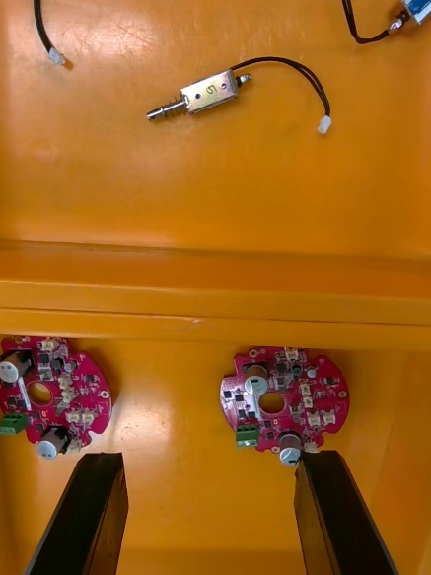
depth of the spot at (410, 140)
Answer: 9.2in.
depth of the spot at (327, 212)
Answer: 9.7in.
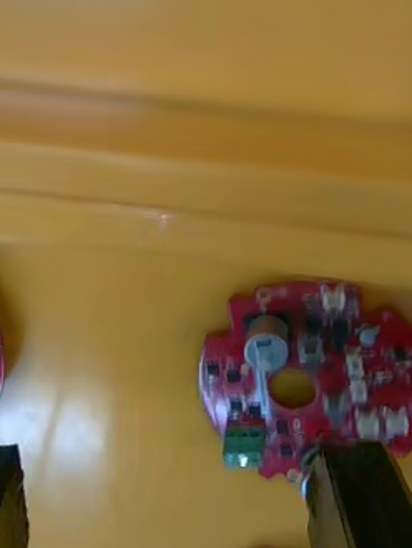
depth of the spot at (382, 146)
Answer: 8.4in.
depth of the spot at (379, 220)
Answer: 7.3in.
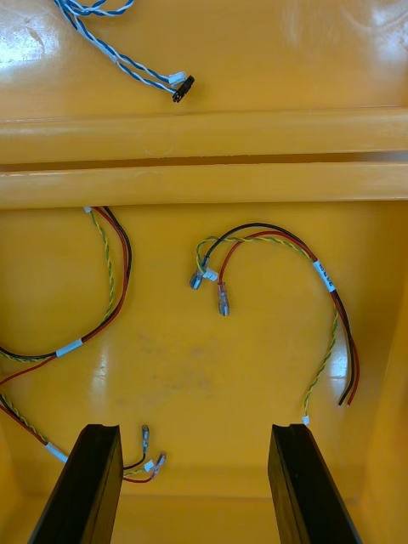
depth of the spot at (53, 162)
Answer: 5.3in.
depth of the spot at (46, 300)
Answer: 8.9in.
